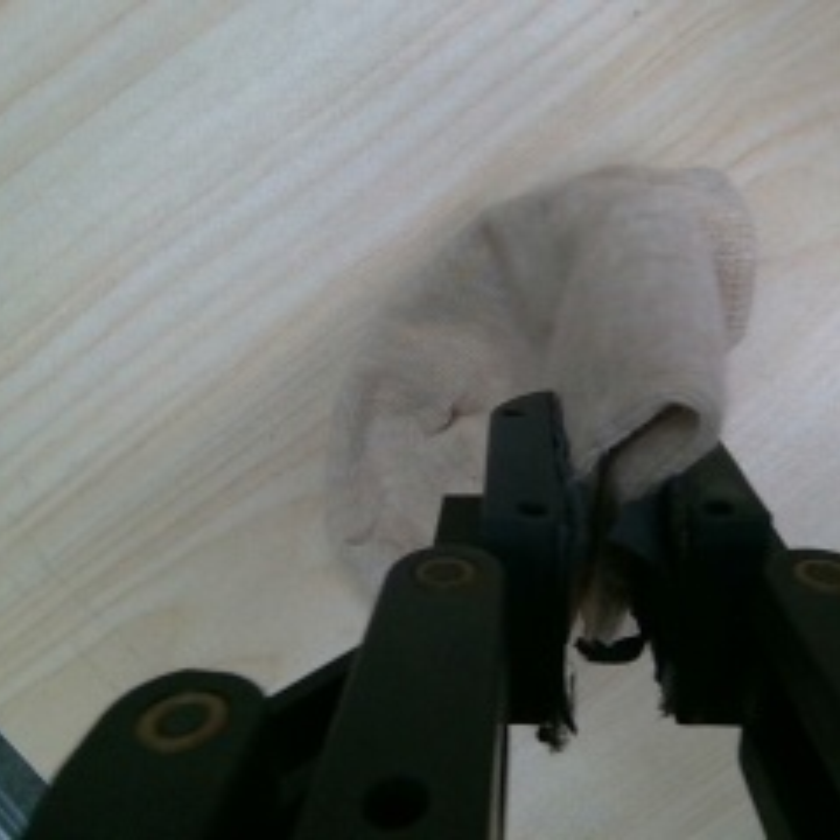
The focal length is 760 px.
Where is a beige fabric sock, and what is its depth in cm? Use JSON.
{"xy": [589, 337], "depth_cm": 9.9}
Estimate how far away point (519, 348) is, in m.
0.144
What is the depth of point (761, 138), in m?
0.149
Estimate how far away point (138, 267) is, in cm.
15.3
